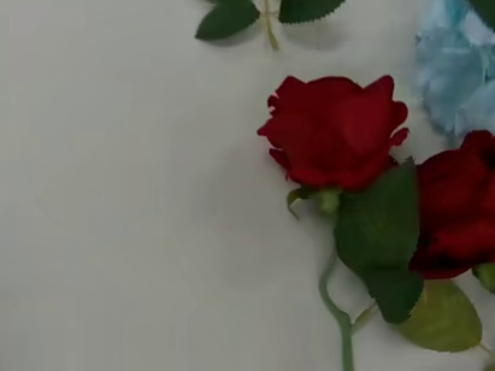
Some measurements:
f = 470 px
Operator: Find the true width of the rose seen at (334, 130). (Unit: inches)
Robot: 2.4 inches.
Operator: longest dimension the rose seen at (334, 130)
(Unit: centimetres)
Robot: 8.4 centimetres.
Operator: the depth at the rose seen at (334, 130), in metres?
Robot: 0.251 metres.
